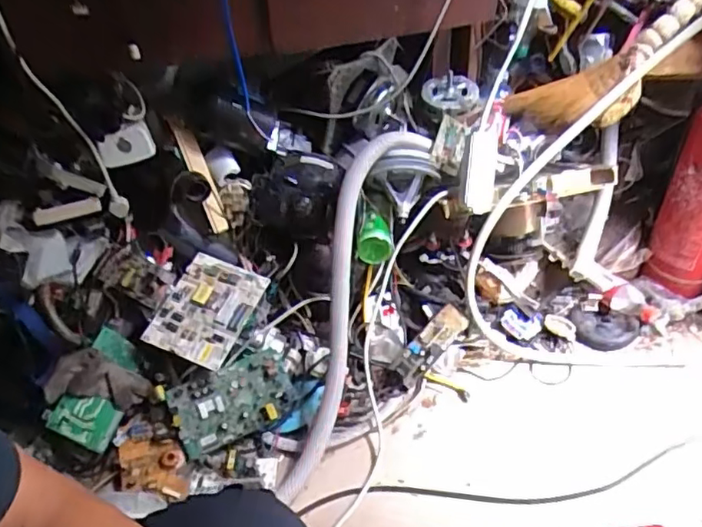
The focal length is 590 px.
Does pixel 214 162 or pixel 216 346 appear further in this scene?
pixel 214 162

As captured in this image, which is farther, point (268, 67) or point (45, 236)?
point (268, 67)

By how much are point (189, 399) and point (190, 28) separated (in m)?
0.612

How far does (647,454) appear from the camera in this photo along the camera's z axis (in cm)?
103.7

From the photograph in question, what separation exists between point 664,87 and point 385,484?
895 mm

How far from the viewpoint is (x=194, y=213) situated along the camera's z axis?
1.148 m

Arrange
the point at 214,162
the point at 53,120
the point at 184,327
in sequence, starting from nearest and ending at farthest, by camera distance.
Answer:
1. the point at 53,120
2. the point at 184,327
3. the point at 214,162

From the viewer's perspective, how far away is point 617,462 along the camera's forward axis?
1.027 metres

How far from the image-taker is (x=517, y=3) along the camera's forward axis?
116.6 cm

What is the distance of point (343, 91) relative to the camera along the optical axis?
1.160 metres

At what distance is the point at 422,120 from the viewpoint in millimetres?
1189

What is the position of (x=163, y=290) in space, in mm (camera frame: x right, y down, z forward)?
(-337, 47, 1062)

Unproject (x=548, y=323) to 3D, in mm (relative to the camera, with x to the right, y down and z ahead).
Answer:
(414, 125, 1246)

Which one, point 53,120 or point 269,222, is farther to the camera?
point 269,222

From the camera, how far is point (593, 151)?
1.230 metres

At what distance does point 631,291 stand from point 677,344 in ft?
0.478

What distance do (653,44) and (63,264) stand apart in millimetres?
1134

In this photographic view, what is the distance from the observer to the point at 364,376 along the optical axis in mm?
1146

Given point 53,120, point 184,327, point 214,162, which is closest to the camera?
point 53,120

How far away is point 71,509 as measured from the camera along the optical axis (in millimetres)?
368

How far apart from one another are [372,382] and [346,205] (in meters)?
0.345

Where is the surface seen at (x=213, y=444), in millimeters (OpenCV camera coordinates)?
(-239, 314, 1029)

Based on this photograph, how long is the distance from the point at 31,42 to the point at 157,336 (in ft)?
1.620
